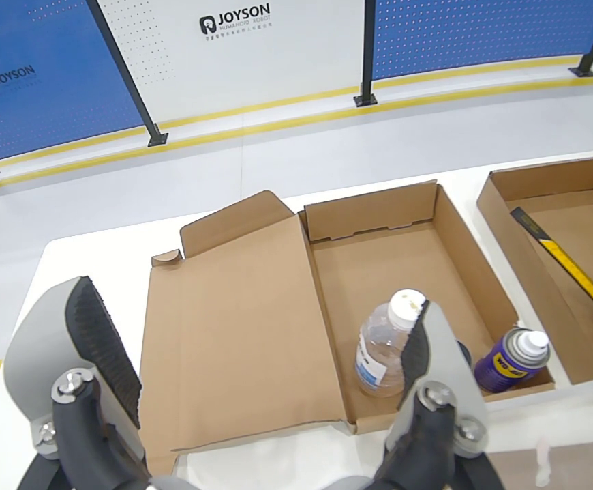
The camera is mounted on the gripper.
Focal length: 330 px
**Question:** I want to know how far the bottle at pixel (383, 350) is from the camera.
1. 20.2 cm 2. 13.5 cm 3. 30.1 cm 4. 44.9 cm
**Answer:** 3

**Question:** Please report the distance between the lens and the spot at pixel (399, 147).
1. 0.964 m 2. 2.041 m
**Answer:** 2

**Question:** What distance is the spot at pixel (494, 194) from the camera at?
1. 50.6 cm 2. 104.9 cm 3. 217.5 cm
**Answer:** 1

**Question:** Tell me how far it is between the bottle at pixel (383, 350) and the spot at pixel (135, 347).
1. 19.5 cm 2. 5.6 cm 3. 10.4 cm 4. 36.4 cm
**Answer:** 4

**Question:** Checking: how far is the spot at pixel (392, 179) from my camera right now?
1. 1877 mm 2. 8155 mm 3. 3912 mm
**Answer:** 1

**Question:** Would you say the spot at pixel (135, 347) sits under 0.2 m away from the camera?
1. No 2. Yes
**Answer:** 1

